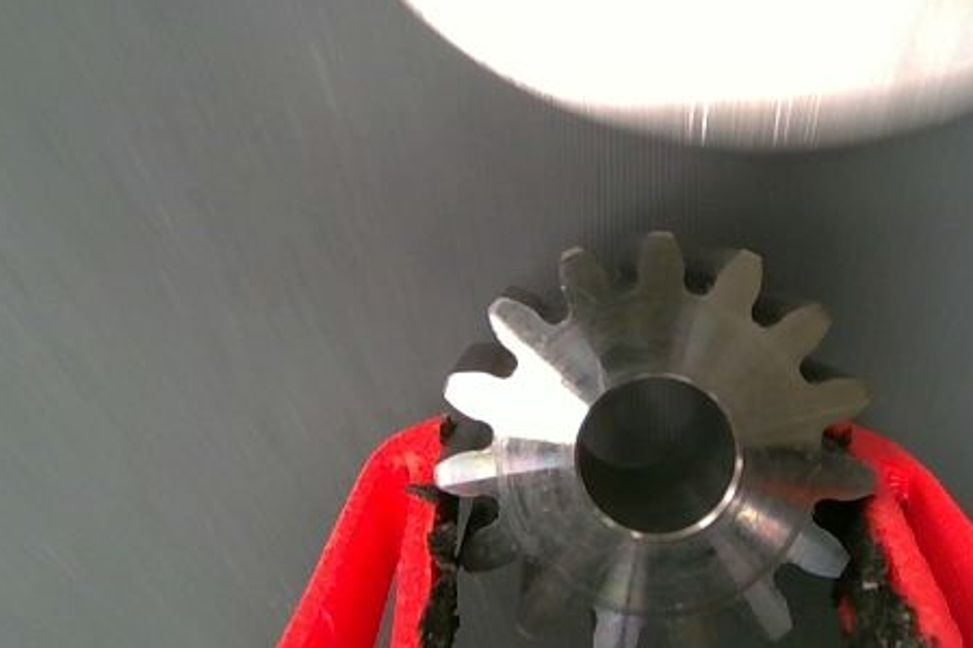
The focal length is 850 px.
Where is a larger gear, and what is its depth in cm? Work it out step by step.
Position in the image: (705, 441)
Edge pixels: (578, 604), (756, 257)
Size in pixels = √((756 - 578)² + (604 - 257)²) = 390 px
Real size ≈ 3.7 cm
Depth = focal length × real size / size in pixels = 850 × 3.7 / 390 = 8.1 cm
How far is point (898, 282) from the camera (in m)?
0.122
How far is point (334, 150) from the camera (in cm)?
12.0
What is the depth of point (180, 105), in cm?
12.0
